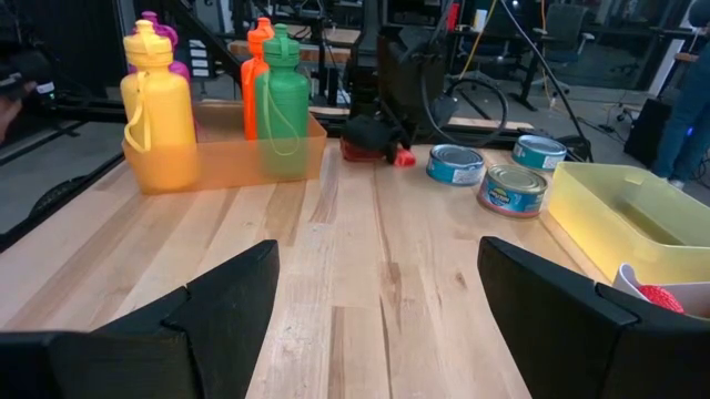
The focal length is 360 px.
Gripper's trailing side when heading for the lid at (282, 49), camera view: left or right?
Right
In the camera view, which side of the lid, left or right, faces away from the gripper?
Left
